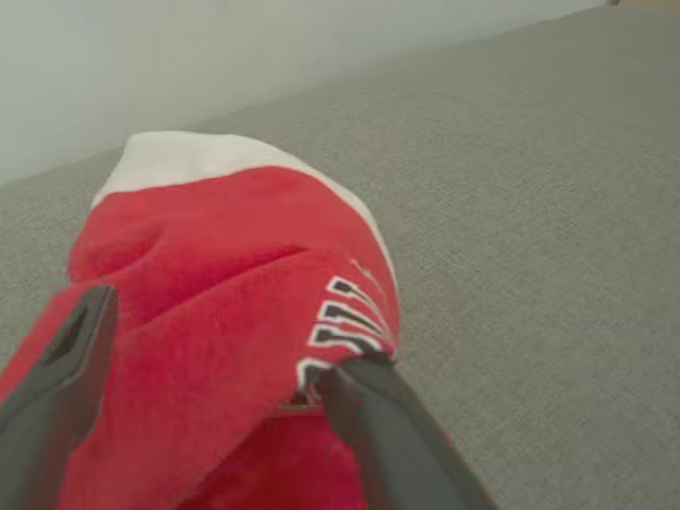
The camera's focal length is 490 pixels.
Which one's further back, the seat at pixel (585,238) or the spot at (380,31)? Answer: The spot at (380,31)
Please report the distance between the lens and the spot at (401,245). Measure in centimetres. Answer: 24.7 centimetres
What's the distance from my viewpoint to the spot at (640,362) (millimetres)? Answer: 212 millimetres
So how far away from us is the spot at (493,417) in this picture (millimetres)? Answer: 187 millimetres
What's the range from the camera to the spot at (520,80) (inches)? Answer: 15.6 inches
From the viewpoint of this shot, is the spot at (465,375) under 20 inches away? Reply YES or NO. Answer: YES
